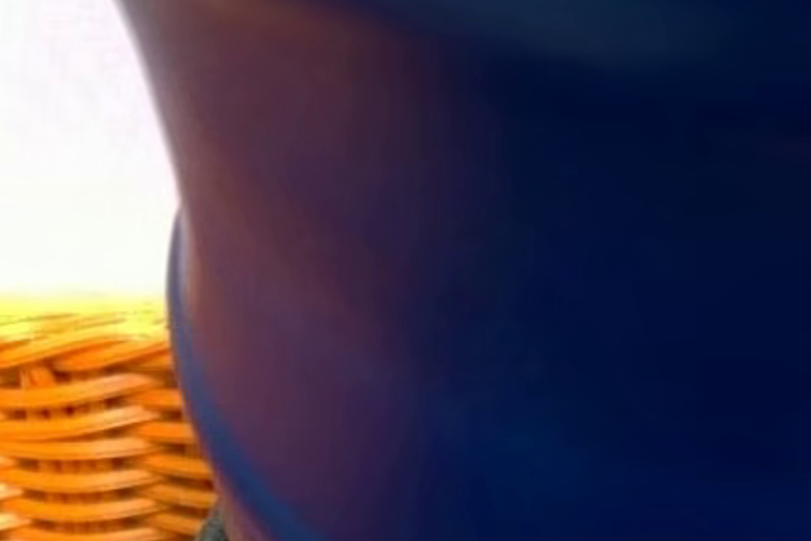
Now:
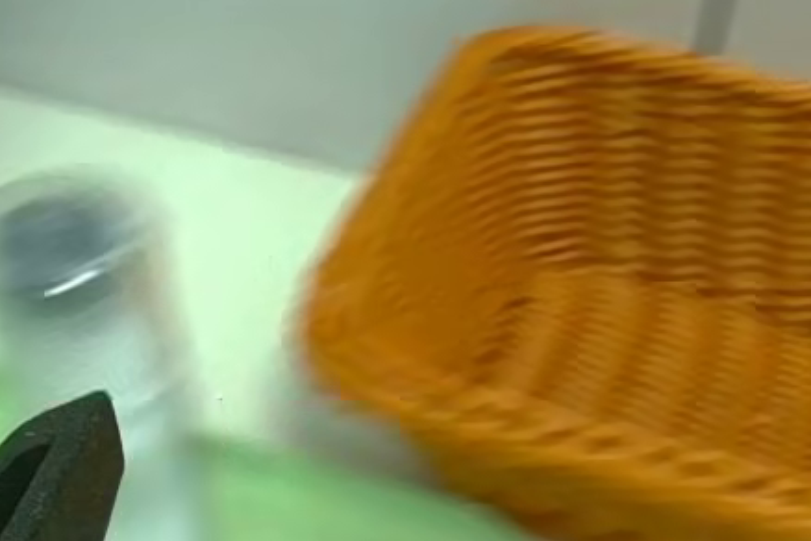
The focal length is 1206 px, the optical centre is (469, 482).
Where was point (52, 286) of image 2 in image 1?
out of view
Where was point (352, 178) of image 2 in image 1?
out of view
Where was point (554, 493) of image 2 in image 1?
out of view
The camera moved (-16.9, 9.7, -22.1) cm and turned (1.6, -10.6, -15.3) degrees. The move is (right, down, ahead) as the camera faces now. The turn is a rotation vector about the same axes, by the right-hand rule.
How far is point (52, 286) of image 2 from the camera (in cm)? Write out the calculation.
Same point in image 1: out of view, so can't triangulate
Depth by eye ~ 23.3 cm
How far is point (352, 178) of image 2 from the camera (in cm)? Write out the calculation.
Same point in image 1: out of view, so can't triangulate
Depth by eye ~ 50.7 cm
